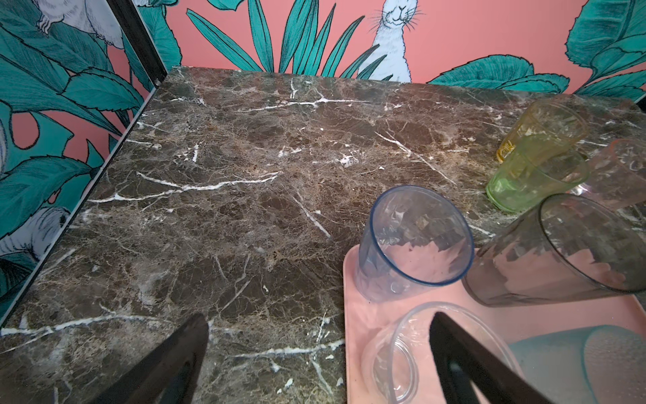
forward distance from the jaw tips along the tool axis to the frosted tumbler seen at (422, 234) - 12.3 cm
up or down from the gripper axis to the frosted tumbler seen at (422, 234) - down
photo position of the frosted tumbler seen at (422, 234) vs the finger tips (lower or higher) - higher
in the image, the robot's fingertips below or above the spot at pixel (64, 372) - above
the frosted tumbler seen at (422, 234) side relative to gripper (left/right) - right
